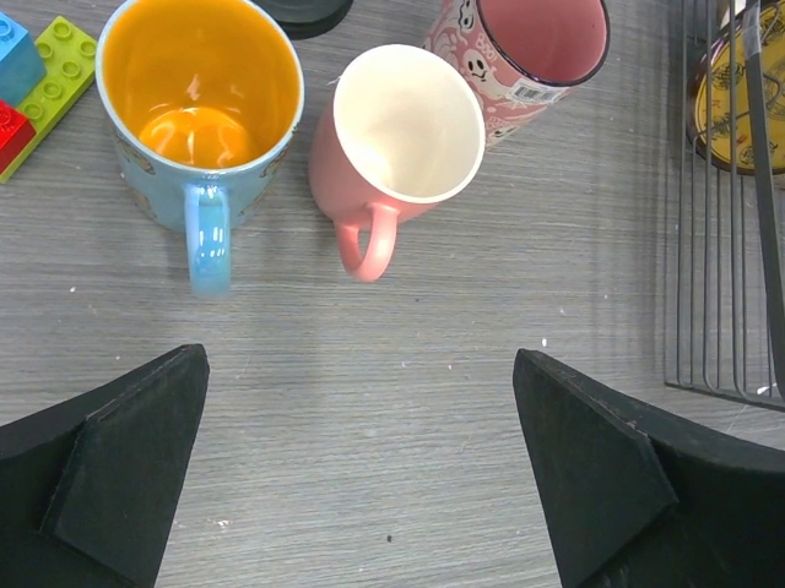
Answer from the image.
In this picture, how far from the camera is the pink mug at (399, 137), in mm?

333 millimetres

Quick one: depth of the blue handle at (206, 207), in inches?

8.9 inches

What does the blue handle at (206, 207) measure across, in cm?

1.8 centimetres

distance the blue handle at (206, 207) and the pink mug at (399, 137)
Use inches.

6.0 inches

